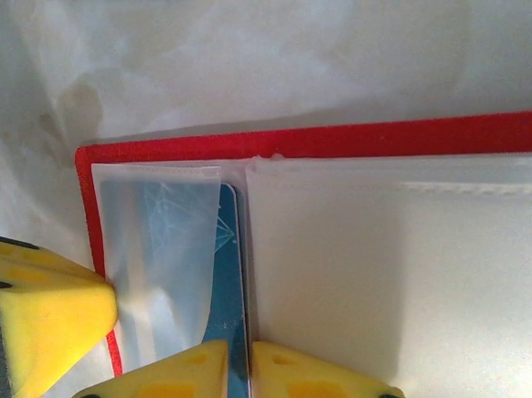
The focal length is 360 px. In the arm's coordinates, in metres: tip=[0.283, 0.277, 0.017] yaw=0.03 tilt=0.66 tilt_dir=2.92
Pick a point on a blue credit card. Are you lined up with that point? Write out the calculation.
Blue credit card: at (233, 274)
Where the gripper would land, going straight down: (242, 358)
Offset right in the picture ≈ -0.002 m
Offset up in the picture ≈ 0.024 m
Picture right, in the arm's axes = (cos(yaw), sin(yaw)) = (cos(0.03), sin(0.03)) = (1.000, 0.030)
Picture up, in the arm's axes = (-sin(yaw), cos(yaw)) = (-0.030, 1.000)
Move = offset right × picture right + offset up × picture up = -0.002 × (1.000, 0.030) + 0.024 × (-0.030, 1.000) = (-0.003, 0.024) m
Goal = tip + move = (0.283, 0.277) + (-0.003, 0.024) = (0.280, 0.301) m
Length of the move = √((-0.003)² + 0.024²) = 0.024 m
Lined up (within 0.02 m)? 0.024 ≥ 0.02, so no
